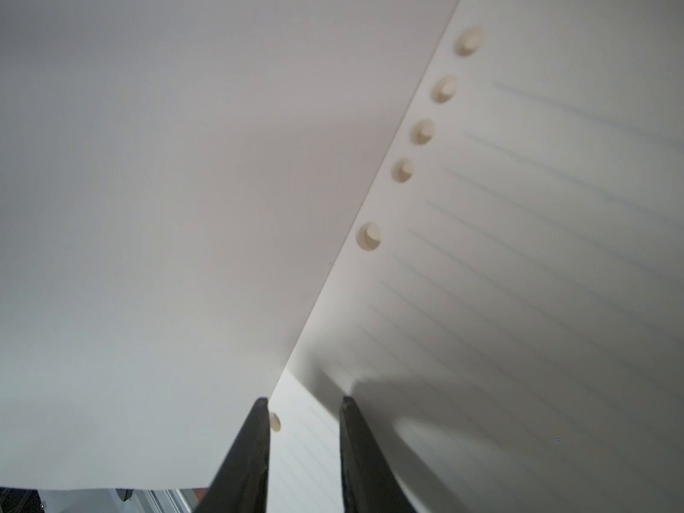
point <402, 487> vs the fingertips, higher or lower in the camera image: lower
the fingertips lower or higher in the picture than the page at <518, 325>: lower
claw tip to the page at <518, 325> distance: 6.6 centimeters
